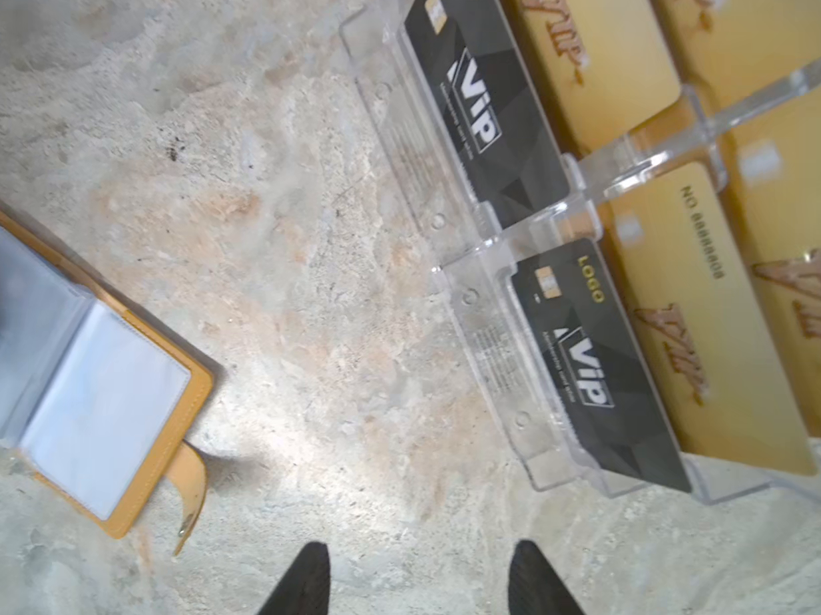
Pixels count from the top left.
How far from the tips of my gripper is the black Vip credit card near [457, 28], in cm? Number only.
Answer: 16.0
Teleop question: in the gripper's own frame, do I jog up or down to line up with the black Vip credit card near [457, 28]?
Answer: up
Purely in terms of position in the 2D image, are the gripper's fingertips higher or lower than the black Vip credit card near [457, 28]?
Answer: lower
